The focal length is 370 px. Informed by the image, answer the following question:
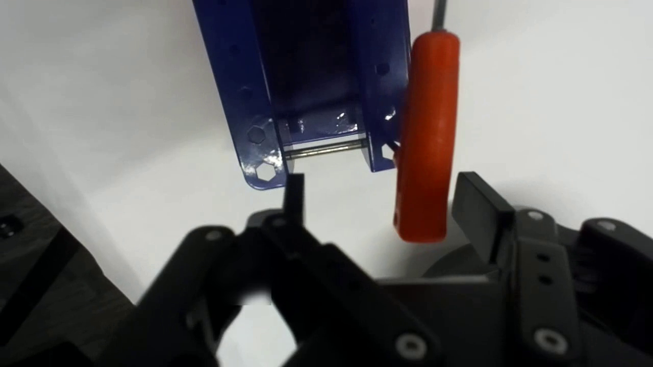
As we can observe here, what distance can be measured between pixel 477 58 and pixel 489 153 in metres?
0.077

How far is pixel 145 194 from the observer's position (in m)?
0.309

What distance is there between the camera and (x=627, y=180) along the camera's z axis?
1.039 feet

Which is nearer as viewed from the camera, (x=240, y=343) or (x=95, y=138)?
(x=95, y=138)

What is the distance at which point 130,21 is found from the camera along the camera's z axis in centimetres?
26.6

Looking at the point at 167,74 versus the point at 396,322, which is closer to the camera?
the point at 396,322

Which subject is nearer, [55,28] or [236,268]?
[236,268]

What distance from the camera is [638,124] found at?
30.2cm

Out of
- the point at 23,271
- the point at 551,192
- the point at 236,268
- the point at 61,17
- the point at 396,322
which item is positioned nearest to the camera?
the point at 396,322

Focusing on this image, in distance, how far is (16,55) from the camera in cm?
27.3

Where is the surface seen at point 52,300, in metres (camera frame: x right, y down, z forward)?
(-1.142, 0.477, 1.549)

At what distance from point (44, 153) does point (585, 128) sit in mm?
433

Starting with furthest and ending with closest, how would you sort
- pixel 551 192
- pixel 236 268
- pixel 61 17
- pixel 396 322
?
pixel 551 192 > pixel 61 17 > pixel 236 268 > pixel 396 322

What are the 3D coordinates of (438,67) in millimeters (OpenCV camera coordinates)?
(41, -44, 139)

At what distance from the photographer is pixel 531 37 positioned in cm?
28.2

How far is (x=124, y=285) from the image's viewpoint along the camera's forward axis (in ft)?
1.100

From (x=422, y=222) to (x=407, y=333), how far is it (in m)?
0.085

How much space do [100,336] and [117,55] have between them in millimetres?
1719

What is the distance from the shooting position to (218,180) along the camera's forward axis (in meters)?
0.304

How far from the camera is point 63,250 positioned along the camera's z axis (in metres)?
1.462

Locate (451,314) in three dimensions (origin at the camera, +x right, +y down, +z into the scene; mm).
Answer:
(27, 28, 82)

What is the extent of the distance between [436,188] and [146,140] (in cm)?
24.0

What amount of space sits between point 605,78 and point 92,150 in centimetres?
40.5
